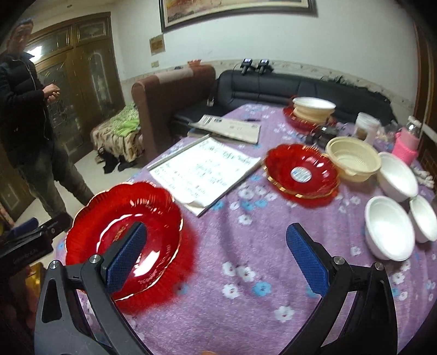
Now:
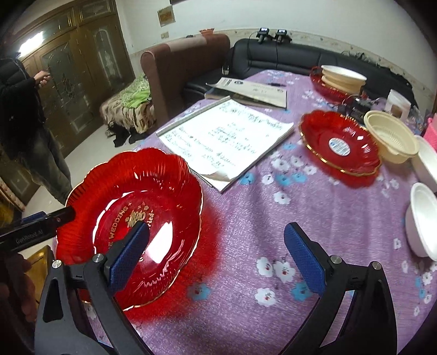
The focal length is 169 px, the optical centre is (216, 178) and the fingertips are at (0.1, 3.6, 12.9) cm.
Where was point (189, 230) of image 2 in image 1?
[172, 243]
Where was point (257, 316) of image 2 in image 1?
[225, 306]
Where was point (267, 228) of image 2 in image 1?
[232, 242]
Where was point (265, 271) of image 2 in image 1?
[229, 272]
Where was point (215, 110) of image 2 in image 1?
[196, 148]
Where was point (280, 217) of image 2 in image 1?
[243, 233]
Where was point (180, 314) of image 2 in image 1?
[167, 305]
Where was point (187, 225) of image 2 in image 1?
[171, 240]
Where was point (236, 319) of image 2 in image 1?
[209, 309]
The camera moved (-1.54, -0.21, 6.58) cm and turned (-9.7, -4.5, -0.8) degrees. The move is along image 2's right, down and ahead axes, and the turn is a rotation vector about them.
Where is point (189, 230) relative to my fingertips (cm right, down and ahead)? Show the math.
Same point in image 1: (172, 243)
Lens distortion: too large to triangulate
Estimated depth ≈ 16.3 cm
Right of the camera ≈ -2.7 cm
Down from the camera ≈ 5.2 cm
Offset = (right, down, depth) - fingertips = (-2.7, 5.2, 16.3) - (0.1, 3.6, 12.9) = (-2.8, 1.6, 3.4) cm
Between the fingers? no
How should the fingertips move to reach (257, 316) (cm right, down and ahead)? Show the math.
Same point in image 1: (225, 306)
Lens distortion: too large to triangulate
Estimated depth ≈ 11.0 cm
Right of the camera ≈ 3.7 cm
Down from the camera ≈ 12.3 cm
Offset = (right, down, depth) - fingertips = (3.7, 12.3, 11.0) - (0.1, 3.6, 12.9) = (3.6, 8.7, -1.9) cm
Between the fingers? no
